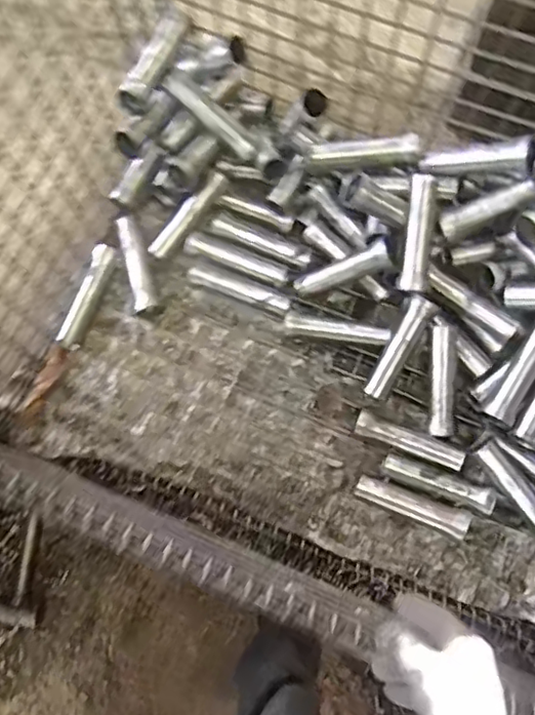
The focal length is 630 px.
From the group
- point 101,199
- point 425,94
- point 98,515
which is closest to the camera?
point 98,515

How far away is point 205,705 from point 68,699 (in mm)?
243

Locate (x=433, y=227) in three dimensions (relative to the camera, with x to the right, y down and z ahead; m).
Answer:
(0.268, -0.210, 1.012)

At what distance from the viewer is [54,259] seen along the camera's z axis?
987 mm

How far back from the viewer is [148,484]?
1051 mm

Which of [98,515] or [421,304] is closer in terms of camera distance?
[98,515]

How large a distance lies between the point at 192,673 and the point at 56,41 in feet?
3.314

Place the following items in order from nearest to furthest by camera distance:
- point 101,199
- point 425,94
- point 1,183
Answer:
point 1,183, point 425,94, point 101,199

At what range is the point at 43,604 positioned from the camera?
1121 millimetres

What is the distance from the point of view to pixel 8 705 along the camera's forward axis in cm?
109.3

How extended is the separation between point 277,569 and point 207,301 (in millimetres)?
497

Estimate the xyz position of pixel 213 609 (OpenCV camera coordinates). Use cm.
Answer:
(-9.6, 45.2, 111.5)

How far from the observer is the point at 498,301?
1025mm

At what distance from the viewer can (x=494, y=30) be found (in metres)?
0.812

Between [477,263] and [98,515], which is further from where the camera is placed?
[477,263]

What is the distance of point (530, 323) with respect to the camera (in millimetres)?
1017

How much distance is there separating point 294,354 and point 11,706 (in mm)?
792

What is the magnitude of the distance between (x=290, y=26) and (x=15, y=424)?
0.775 meters

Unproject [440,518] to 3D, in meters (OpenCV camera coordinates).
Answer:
(0.274, 0.256, 0.986)

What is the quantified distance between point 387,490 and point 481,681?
53.3 cm

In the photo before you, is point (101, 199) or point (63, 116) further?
point (101, 199)

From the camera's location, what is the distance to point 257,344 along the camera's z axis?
110.7 cm

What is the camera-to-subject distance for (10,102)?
2.529 ft
